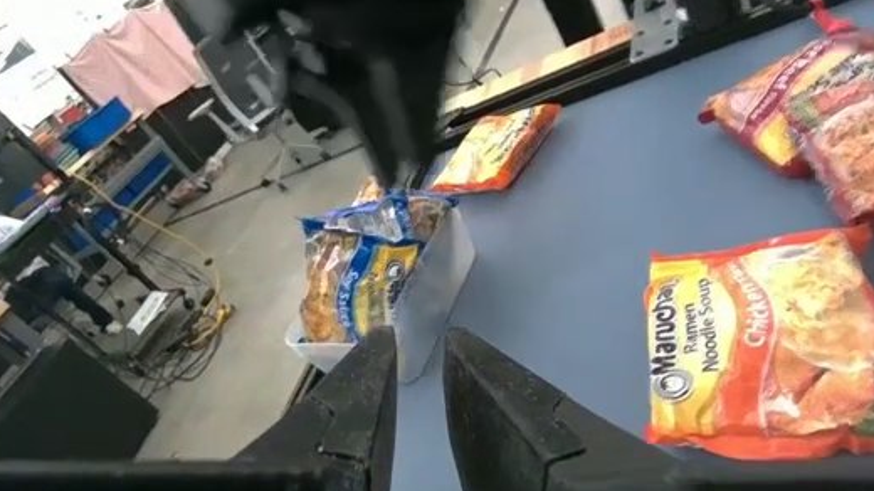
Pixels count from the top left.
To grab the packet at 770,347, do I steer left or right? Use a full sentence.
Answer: For alignment with the packet at 770,347, the direction of travel is right.
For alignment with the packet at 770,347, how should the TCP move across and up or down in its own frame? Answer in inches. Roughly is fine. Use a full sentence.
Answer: To line the gripper up with the packet at 770,347 in its own frame, it should move 8 in to the right and 3 in down.
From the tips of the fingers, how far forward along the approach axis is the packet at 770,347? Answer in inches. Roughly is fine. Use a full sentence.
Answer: The approach-axis offset between the TCP and the packet at 770,347 is 6 in.
